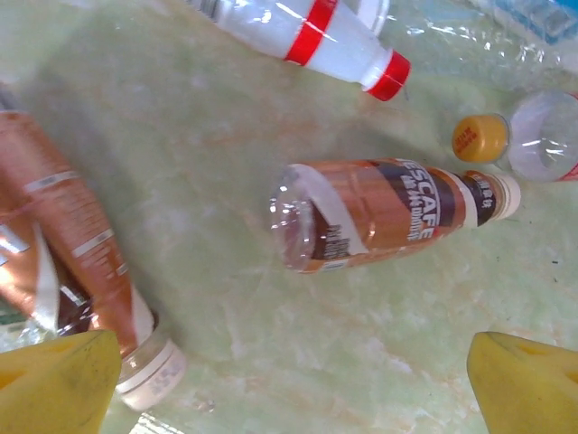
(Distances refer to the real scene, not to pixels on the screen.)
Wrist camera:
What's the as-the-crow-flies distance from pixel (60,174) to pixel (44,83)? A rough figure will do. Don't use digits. eight centimetres
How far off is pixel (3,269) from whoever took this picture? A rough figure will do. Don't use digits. fourteen centimetres
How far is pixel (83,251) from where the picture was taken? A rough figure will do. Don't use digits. fifteen centimetres
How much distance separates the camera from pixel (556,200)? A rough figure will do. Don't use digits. twenty-eight centimetres
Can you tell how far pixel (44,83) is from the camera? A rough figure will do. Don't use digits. twenty centimetres
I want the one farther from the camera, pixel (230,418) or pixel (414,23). pixel (414,23)
